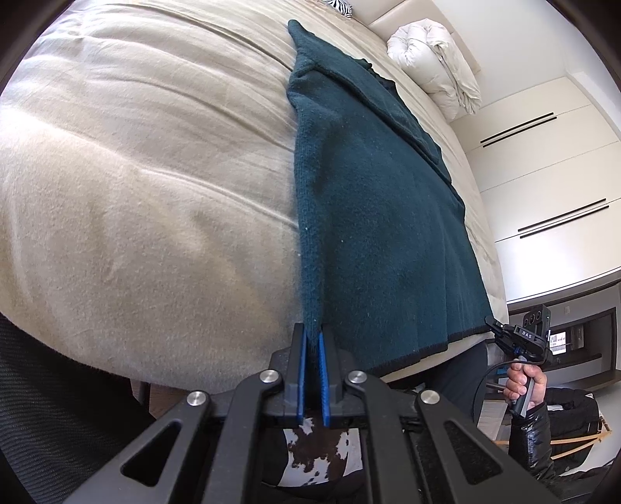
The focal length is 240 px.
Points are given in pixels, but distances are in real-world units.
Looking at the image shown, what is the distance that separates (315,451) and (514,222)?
2.14m

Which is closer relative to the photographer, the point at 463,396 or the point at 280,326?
the point at 280,326

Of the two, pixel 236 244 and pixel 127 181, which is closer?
pixel 127 181

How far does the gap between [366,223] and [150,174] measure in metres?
0.15

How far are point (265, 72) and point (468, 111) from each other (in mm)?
1700

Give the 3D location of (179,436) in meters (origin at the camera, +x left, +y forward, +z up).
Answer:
(0.037, 0.046, -0.047)

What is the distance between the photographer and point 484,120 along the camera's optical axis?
1629 millimetres

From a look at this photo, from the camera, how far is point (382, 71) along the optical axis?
1.720 feet

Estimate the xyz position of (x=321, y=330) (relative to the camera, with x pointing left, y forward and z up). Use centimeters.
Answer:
(-0.5, 11.3, -3.1)

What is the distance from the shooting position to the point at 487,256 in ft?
2.12

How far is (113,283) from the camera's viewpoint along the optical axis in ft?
0.22

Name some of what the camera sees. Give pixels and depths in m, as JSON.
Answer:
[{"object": "bed", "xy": [147, 186], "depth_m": 0.085}, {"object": "teal garment", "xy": [372, 216], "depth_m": 0.191}]

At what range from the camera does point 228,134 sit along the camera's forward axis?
0.416 feet

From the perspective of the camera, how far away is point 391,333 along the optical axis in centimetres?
17.3

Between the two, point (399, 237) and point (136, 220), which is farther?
point (399, 237)

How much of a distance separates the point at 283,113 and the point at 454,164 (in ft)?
2.52

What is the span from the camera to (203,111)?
0.12m

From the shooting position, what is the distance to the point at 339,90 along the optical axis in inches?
9.44
